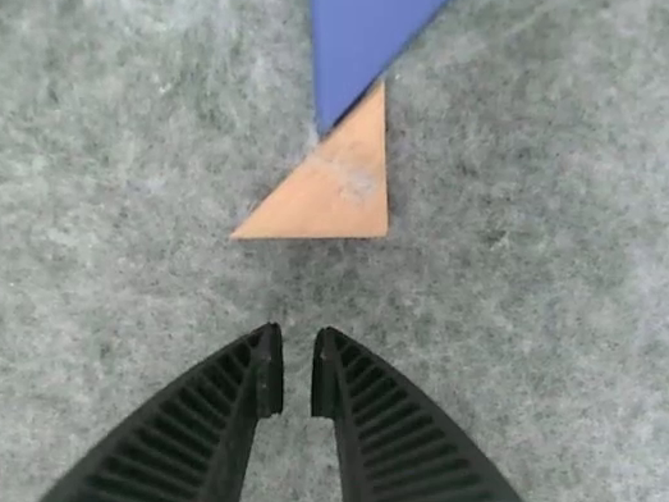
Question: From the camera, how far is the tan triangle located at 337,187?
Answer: Around 0.128 meters.

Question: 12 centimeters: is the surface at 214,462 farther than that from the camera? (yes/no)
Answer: No.

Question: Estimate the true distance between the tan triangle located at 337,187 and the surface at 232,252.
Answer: Around 0.029 meters.

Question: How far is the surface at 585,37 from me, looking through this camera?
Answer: Around 0.143 meters.

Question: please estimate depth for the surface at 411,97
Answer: Around 0.138 meters.

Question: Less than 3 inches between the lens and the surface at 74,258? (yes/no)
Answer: No.

